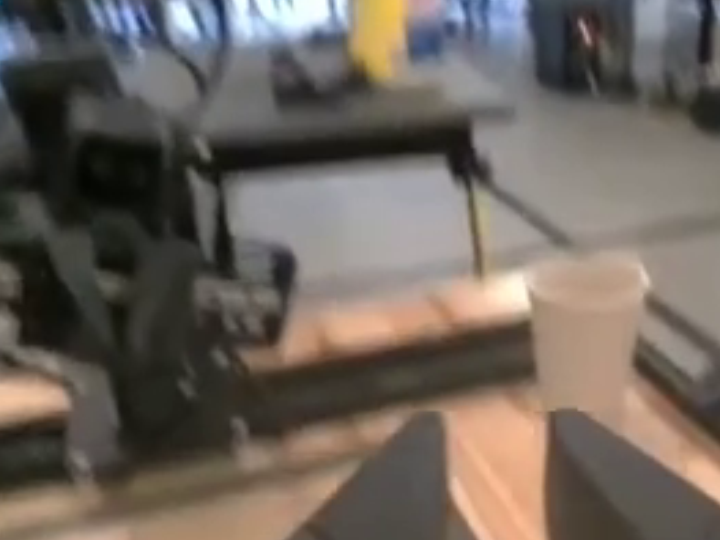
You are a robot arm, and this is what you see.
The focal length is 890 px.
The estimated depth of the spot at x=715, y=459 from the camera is 57.8 centimeters.
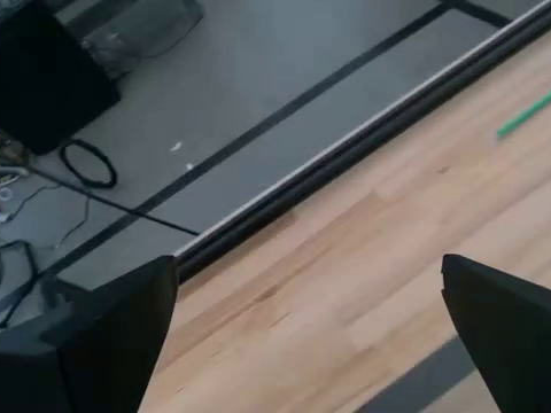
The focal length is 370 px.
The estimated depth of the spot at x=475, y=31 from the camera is 163.3 centimeters.
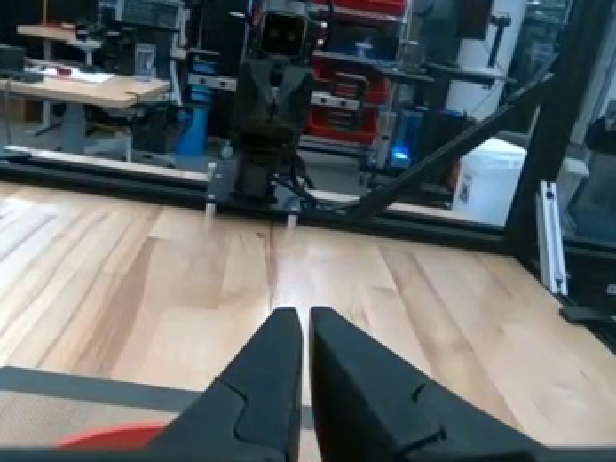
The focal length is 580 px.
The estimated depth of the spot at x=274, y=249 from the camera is 67.1 centimeters.
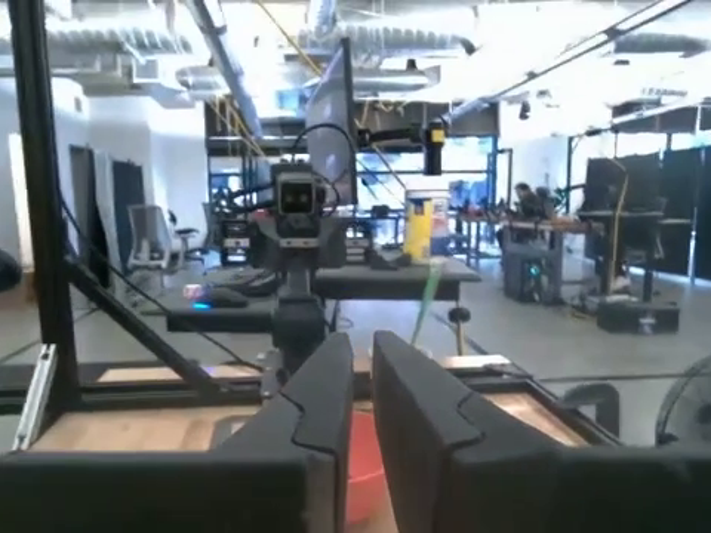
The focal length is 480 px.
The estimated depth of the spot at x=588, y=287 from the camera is 494.7 centimeters.
